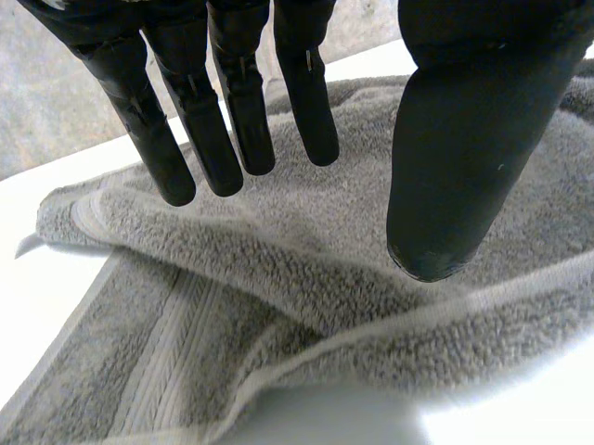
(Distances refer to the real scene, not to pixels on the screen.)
the point at x=387, y=32 to the point at x=42, y=59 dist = 0.631 m.
the point at x=51, y=130 to the point at x=55, y=88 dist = 0.073 m.
the point at x=77, y=176 to the point at x=45, y=43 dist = 0.238 m.
greater camera distance (the point at x=387, y=32, the point at x=51, y=130) = The point at x=387, y=32.
the point at x=72, y=98 depth from viewpoint = 0.627 m.
camera range to the point at x=77, y=176 = 0.540 m.
the point at x=55, y=88 distance to camera = 0.612 m.
the point at x=45, y=43 distance from lens = 0.581 m.
